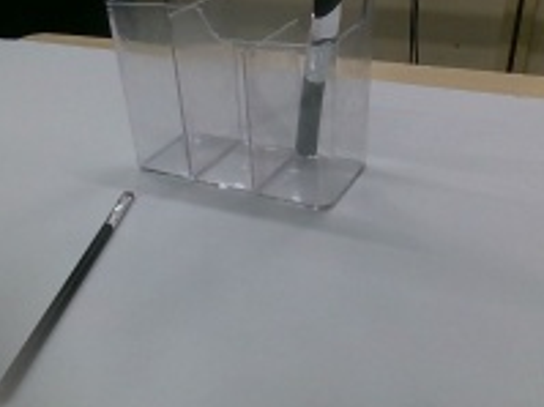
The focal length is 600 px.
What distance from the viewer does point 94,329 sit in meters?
0.239

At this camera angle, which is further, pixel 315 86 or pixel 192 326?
pixel 315 86

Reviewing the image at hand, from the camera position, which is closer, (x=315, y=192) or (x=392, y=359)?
(x=392, y=359)

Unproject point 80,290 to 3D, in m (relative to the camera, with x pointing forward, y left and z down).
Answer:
(0.261, 0.087, 0.040)

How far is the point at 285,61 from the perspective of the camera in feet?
0.897

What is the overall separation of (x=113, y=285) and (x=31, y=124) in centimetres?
22.3

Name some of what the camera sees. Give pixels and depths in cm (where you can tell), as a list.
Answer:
- thin black brush (66, 290): 25.6 cm
- dark make-up brush (318, 50): 26.5 cm
- clear plastic organiser (241, 91)

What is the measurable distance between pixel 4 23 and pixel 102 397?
3.653ft

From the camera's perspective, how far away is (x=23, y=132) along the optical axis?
1.374 ft

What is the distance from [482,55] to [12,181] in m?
1.374

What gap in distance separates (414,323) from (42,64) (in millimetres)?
459

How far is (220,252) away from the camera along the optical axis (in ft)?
0.924

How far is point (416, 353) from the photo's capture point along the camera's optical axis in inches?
8.74

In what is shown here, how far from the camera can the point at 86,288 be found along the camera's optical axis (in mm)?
262

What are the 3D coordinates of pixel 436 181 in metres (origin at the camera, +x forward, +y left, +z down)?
(0.329, -0.086, -0.011)

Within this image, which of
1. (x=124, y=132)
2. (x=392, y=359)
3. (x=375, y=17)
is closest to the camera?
(x=392, y=359)

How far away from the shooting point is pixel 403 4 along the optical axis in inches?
59.31

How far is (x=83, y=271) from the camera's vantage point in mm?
269
